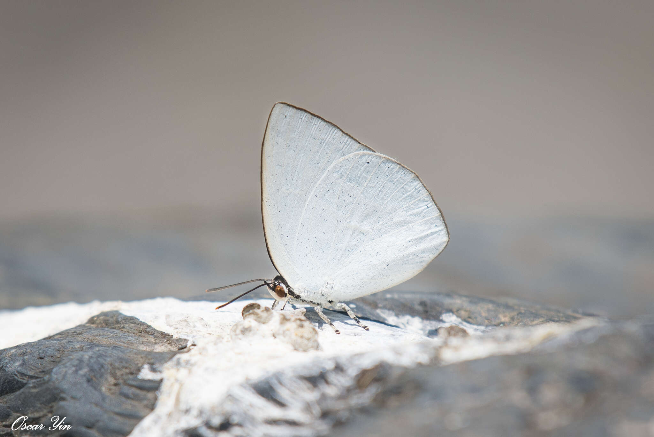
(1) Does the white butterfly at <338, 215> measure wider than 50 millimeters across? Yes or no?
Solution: no
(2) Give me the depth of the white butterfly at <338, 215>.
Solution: Depth: 69 millimeters.
